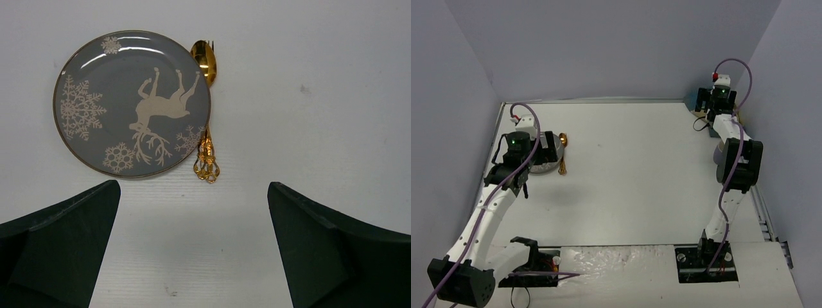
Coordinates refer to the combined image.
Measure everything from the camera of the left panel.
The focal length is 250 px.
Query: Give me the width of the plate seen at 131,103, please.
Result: 21.3 cm
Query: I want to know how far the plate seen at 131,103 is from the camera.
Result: 35.8 cm
